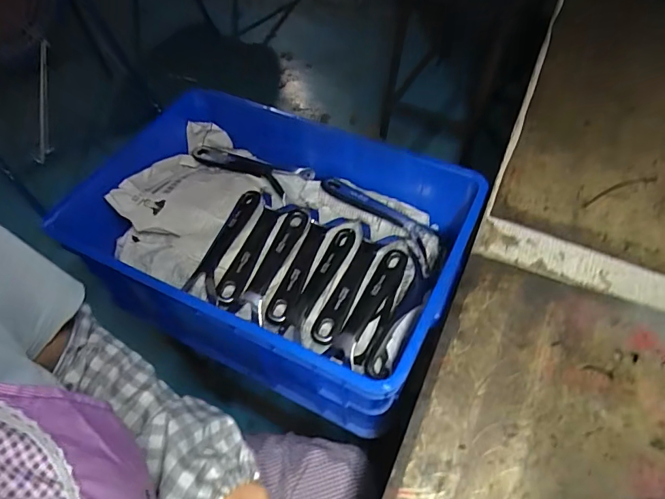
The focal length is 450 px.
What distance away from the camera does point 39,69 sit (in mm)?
1343

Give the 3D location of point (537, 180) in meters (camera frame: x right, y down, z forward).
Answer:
(0.262, -0.088, 0.580)

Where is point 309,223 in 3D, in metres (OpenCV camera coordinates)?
(-0.035, -0.041, 0.701)

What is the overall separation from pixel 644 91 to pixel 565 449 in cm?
58.5

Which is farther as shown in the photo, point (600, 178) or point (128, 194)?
point (128, 194)

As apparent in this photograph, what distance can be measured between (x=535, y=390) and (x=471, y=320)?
0.286 feet

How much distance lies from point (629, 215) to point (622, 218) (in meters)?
0.01

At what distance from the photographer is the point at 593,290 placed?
1.617 feet

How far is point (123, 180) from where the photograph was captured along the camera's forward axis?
685 mm

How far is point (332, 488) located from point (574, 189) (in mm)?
482

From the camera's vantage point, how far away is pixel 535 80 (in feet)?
2.30

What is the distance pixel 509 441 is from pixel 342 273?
0.31 meters

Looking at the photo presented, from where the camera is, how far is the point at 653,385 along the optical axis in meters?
0.43

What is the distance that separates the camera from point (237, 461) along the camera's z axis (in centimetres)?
37.7

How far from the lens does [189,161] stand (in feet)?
2.61

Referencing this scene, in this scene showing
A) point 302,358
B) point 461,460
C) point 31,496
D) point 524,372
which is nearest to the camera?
point 31,496

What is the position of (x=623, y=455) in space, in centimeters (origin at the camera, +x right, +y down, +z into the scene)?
(25.5, 18.0, 39.7)

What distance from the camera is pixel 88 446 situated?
0.875ft

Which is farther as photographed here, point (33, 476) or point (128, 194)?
point (128, 194)

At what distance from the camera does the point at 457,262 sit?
0.55 metres

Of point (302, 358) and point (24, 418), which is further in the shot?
point (302, 358)

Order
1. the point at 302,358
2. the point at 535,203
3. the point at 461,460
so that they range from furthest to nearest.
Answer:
1. the point at 535,203
2. the point at 302,358
3. the point at 461,460

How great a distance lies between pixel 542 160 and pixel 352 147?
0.27 meters
